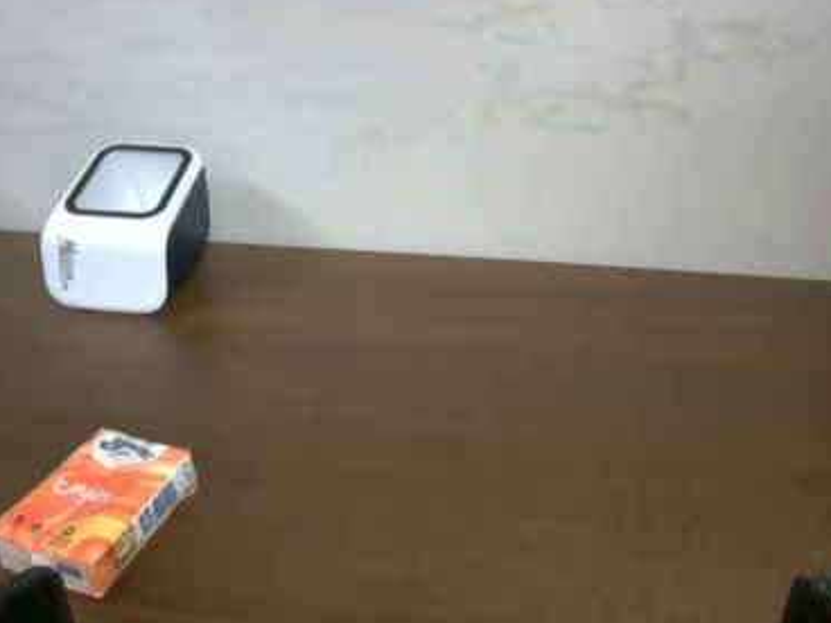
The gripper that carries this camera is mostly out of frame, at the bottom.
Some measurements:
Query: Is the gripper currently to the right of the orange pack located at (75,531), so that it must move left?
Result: yep
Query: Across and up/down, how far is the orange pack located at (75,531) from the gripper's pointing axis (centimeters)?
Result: left 14.1 cm, down 12.1 cm
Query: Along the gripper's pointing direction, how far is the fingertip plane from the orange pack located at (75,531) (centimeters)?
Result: 16.3 cm
